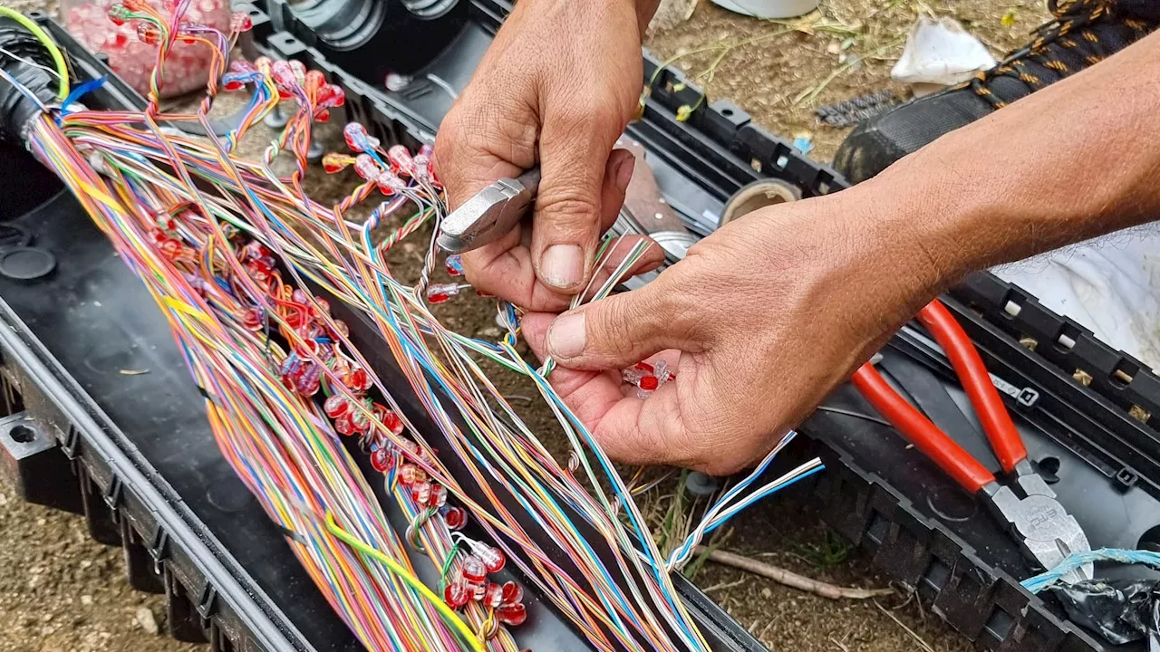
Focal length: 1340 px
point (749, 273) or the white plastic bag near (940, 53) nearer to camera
Point (749, 273)

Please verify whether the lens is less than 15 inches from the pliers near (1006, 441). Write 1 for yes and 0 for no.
0

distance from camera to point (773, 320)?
18.2 inches

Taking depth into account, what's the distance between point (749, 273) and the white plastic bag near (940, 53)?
18.6 inches

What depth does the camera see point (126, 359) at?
23.2 inches

